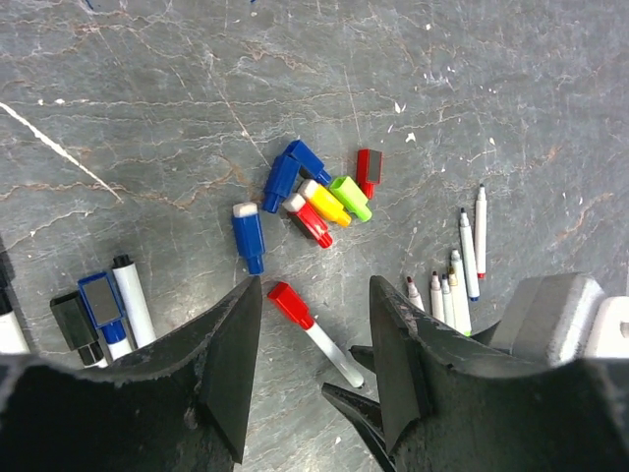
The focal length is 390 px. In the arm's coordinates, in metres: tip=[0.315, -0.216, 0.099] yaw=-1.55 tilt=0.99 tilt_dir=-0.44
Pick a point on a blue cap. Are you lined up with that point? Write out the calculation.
Blue cap: at (285, 169)
Where the gripper would land if it went straight down: (230, 266)
Gap right in the picture ≈ 0.028 m
Gap up in the picture ≈ 0.055 m
Picture right, in the arm's axes = (cos(yaw), sin(yaw)) = (cos(-1.55), sin(-1.55)) = (0.021, -1.000)
Picture up, in the arm's axes = (-sin(yaw), cos(yaw)) = (1.000, 0.021)
Move = gap right * picture right + gap up * picture up = 0.028 * (0.021, -1.000) + 0.055 * (1.000, 0.021) = (0.056, -0.027) m
Goal = tip + move = (0.315, -0.216) + (0.056, -0.027) = (0.371, -0.243) m
Distance to move = sqrt(0.056^2 + (-0.027)^2) = 0.062 m
Lined up (within 0.02 m)? 0.062 >= 0.02, so no
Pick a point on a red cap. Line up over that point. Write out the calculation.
Red cap: at (282, 295)
Where the gripper would land if it went straight down: (230, 266)
Gap right in the picture ≈ 0.028 m
Gap up in the picture ≈ -0.019 m
Picture right, in the arm's axes = (cos(yaw), sin(yaw)) = (cos(-1.55), sin(-1.55)) = (0.021, -1.000)
Picture up, in the arm's axes = (-sin(yaw), cos(yaw)) = (1.000, 0.021)
Move = gap right * picture right + gap up * picture up = 0.028 * (0.021, -1.000) + (-0.019) * (1.000, 0.021) = (-0.018, -0.028) m
Goal = tip + move = (0.315, -0.216) + (-0.018, -0.028) = (0.297, -0.244) m
Distance to move = sqrt((-0.018)^2 + (-0.028)^2) = 0.033 m
Lined up already (within 0.02 m)? 0.033 >= 0.02, so no
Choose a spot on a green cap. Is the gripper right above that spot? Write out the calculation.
Green cap: at (344, 187)
Where the gripper would land if it went straight down: (230, 266)
Gap right in the picture ≈ 0.071 m
Gap up in the picture ≈ 0.048 m
Picture right, in the arm's axes = (cos(yaw), sin(yaw)) = (cos(-1.55), sin(-1.55)) = (0.021, -1.000)
Picture up, in the arm's axes = (-sin(yaw), cos(yaw)) = (1.000, 0.021)
Move = gap right * picture right + gap up * picture up = 0.071 * (0.021, -1.000) + 0.048 * (1.000, 0.021) = (0.049, -0.070) m
Goal = tip + move = (0.315, -0.216) + (0.049, -0.070) = (0.364, -0.286) m
Distance to move = sqrt(0.049^2 + (-0.070)^2) = 0.085 m
Lined up (within 0.02 m)? 0.085 >= 0.02, so no
